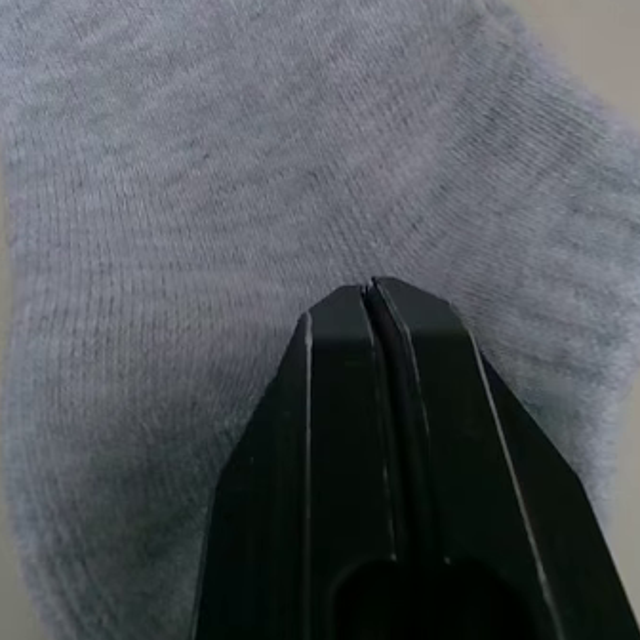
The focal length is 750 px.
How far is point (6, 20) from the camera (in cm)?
11.1
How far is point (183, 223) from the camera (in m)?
0.099
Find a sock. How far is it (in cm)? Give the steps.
Pixel: (263, 96)
Edges: (11, 235), (639, 133)
Span in the image = √((639 − 11)² + (235 − 133)²) = 636 px
True span ≈ 8.1 cm
Distance from the camera = focal length × true span / span in the image = 750 × 8.1 / 636 = 9.6 cm
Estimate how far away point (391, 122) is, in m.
0.101
